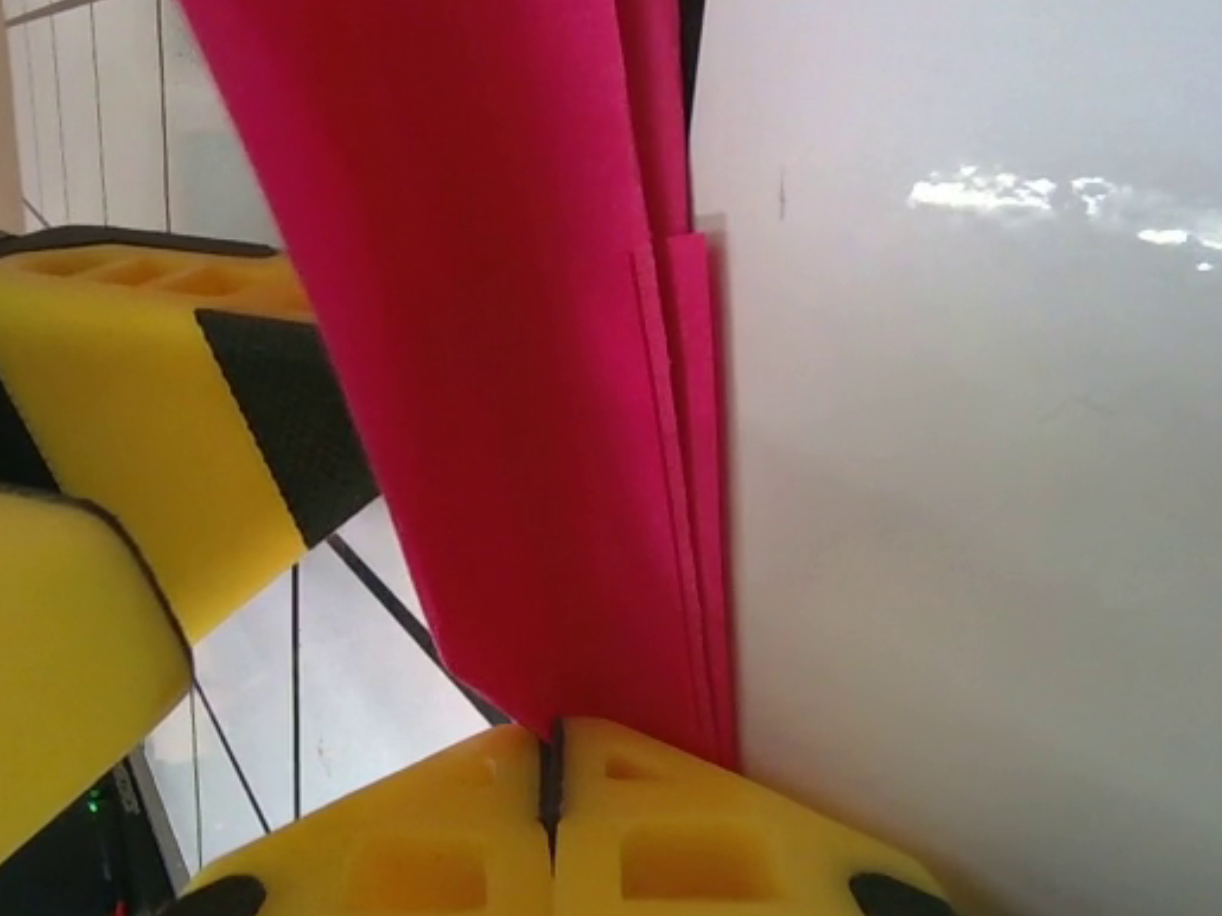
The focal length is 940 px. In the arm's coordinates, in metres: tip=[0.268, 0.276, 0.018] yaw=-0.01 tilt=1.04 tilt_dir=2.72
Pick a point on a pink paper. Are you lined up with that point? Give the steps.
Pink paper: pixel (489, 278)
Where the gripper would land if it went straight down: (630, 751)
Offset right in the image ≈ 0.002 m
Offset up in the image ≈ 0.049 m
Image right, in the arm's axes = (cos(yaw), sin(yaw)) = (cos(-0.01), sin(-0.01)) = (1.000, -0.010)
Image up, in the arm's axes = (-sin(yaw), cos(yaw)) = (0.010, 1.000)
Move = offset right × image right + offset up × image up = 0.002 × (1.000, -0.010) + 0.049 × (0.010, 1.000) = (0.002, 0.049) m
Goal = tip + move = (0.268, 0.276) + (0.002, 0.049) = (0.270, 0.325) m
Distance to move = √(0.002² + 0.049²) = 0.049 m
Lined up (within 0.02 m)? 0.049 ≥ 0.02, so no
